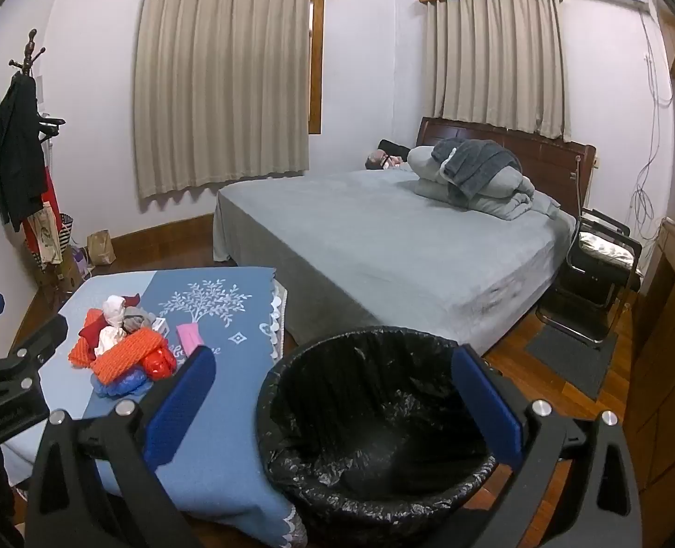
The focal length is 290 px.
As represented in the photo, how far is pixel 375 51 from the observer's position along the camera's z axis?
242.6 centimetres

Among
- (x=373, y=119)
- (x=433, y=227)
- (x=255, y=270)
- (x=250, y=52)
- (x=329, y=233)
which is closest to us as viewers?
(x=255, y=270)

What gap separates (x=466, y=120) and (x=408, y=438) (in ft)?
8.70

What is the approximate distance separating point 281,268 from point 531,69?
8.116 feet

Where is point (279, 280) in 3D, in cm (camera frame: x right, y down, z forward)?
(-23.4, 2.6, 113.8)

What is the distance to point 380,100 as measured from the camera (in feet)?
9.03

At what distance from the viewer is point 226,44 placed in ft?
5.26

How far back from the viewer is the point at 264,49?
179.3 cm

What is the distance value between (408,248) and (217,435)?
0.80m

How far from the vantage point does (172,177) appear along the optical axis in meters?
1.90

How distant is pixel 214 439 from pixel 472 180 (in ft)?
4.96

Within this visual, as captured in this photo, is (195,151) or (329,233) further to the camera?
(195,151)

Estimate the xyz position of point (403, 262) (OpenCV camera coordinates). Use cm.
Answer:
(19.6, -3.4, 83.5)

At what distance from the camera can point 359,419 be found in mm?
465

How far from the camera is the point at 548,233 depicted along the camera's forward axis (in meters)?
1.22

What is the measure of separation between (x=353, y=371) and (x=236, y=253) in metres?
1.41

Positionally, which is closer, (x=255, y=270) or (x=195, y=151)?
(x=255, y=270)

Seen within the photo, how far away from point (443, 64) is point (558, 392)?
2.83 meters

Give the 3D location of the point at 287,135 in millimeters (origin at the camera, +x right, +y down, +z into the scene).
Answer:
(-441, -1233, 2311)

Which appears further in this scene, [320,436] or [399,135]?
[399,135]

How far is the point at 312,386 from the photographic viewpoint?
430 millimetres

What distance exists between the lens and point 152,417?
0.07 meters

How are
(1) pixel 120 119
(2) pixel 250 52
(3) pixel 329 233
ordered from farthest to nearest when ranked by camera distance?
(2) pixel 250 52, (1) pixel 120 119, (3) pixel 329 233
